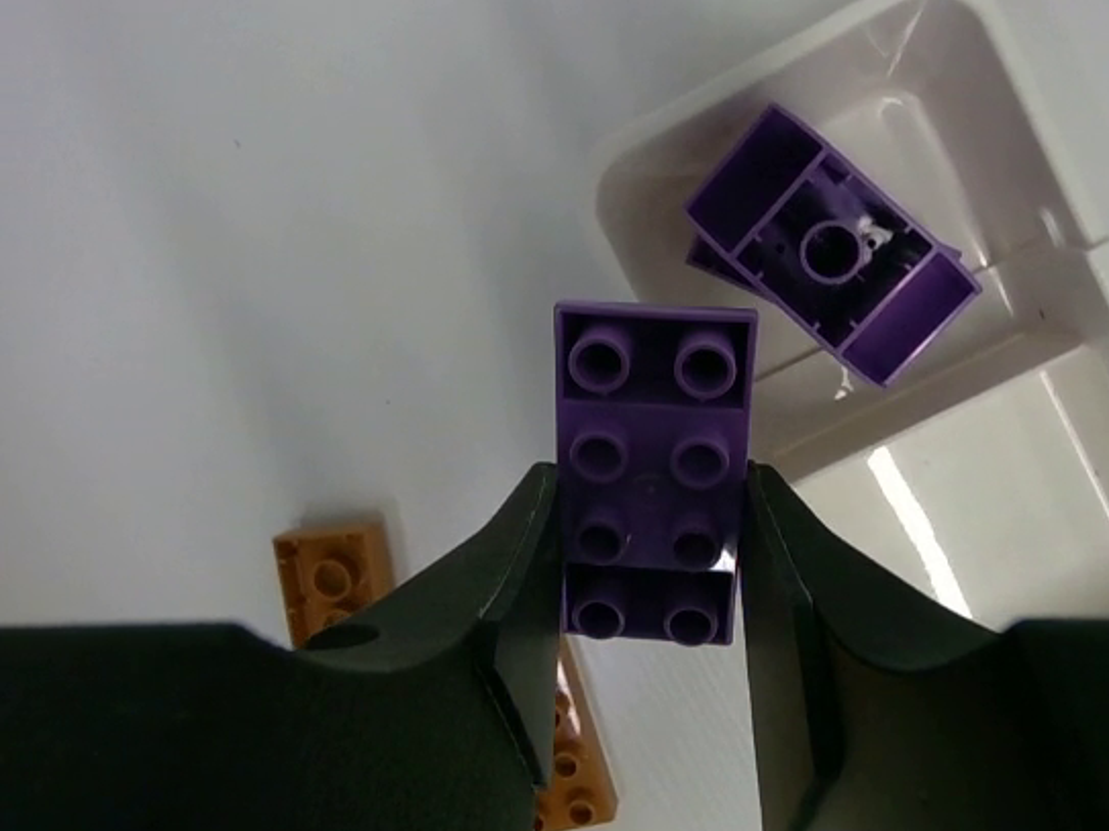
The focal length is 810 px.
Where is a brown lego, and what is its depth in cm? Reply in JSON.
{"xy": [333, 570], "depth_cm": 25.0}
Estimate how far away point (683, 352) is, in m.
0.118
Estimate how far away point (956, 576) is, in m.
0.234
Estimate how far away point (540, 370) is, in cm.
24.3
